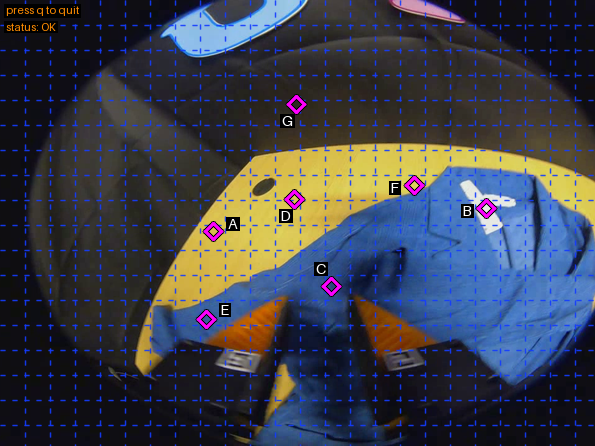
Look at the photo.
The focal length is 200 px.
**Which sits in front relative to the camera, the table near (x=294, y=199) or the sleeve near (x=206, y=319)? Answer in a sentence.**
The sleeve is nearer the lens.

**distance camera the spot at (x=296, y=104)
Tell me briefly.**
Close to 13.1 inches.

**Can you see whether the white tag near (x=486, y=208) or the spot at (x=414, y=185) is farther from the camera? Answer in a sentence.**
The spot at (x=414, y=185) is further away.

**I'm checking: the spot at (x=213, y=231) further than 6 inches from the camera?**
Yep

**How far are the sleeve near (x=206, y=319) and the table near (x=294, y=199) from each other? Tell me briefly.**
Roughly 10.2 inches in a straight line.

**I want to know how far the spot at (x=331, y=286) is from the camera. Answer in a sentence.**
I'd say 7.6 inches.

